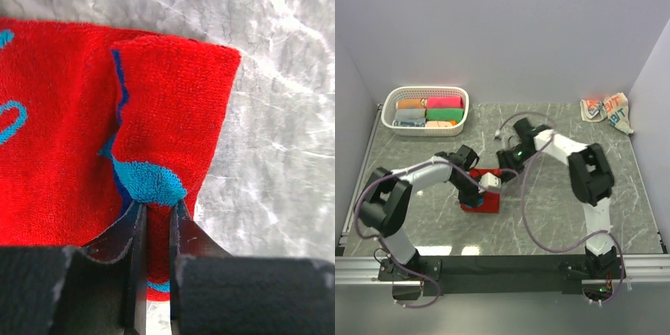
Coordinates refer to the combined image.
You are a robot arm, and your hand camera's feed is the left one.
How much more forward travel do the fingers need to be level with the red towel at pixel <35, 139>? 0.018m
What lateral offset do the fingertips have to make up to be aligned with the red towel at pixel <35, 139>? 0.065m left
